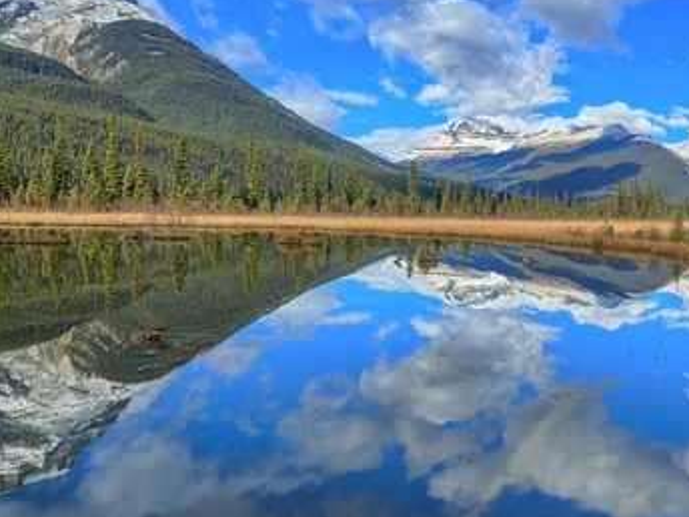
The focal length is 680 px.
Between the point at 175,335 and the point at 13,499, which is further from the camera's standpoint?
the point at 175,335

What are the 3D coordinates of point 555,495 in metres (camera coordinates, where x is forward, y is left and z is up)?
(10.28, -3.12, -3.50)

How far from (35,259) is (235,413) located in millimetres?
30403

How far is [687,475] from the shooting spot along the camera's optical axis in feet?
37.3

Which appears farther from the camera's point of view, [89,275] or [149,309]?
[89,275]

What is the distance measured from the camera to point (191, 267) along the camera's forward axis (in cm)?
3930

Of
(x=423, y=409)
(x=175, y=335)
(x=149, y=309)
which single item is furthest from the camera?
(x=149, y=309)

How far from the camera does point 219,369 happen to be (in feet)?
55.3

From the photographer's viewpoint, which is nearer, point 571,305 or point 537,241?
point 571,305

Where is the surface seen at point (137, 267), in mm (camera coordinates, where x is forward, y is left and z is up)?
(38051, 11569, -489)

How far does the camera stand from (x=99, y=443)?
1158cm

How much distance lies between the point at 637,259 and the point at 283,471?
179ft

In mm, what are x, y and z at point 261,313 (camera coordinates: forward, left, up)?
(25260, 3067, -2019)

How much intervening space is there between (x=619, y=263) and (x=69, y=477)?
2007 inches

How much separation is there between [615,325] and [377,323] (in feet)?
31.1

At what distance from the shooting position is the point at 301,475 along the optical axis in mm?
10471

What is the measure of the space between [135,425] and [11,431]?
6.71 feet

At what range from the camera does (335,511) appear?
930 centimetres

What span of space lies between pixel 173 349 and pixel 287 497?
9821 millimetres

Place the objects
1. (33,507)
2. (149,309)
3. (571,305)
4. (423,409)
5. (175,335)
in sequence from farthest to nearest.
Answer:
(571,305), (149,309), (175,335), (423,409), (33,507)

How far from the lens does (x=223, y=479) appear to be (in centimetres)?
1019

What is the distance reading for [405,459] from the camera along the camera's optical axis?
11394mm

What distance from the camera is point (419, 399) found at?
1487cm
